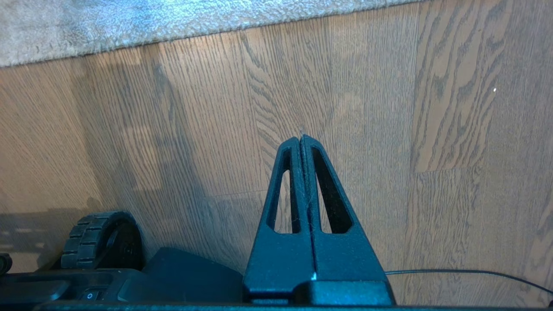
Prompt: Given the surface at (41,212) and the surface at (468,104), return the one farther from the camera.
Response: The surface at (41,212).

Prompt: depth of the surface at (195,284)
Response: 479 millimetres.

Prompt: Is the surface at (377,168) further away from the camera than the surface at (392,269)? (yes/no)
Response: No.

Prompt: i need the depth for the surface at (448,196)
Response: 498 millimetres.

Prompt: how far is it the surface at (195,284) to the surface at (448,196)
Response: 475 millimetres.

Prompt: What is the depth value of the surface at (513,141)?
Response: 456 millimetres.

Prompt: In three-dimensional space, how far apart are the surface at (41,212) and the surface at (513,141)?
Response: 865 millimetres.

